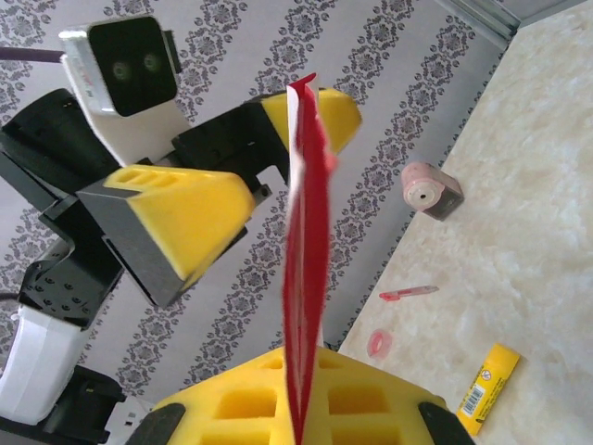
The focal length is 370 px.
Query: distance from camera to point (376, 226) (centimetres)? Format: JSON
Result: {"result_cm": 76.1}
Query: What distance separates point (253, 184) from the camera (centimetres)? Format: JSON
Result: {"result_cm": 23.8}
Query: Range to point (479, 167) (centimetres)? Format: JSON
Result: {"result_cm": 56.7}
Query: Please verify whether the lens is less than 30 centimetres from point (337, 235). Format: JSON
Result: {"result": false}
